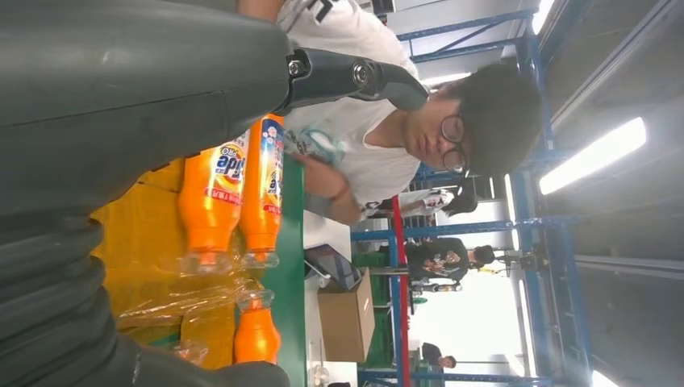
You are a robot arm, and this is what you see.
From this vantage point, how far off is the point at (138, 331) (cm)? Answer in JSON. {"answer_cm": 38.5}
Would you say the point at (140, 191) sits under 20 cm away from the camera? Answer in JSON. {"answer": false}
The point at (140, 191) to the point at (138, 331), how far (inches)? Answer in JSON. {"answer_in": 6.3}
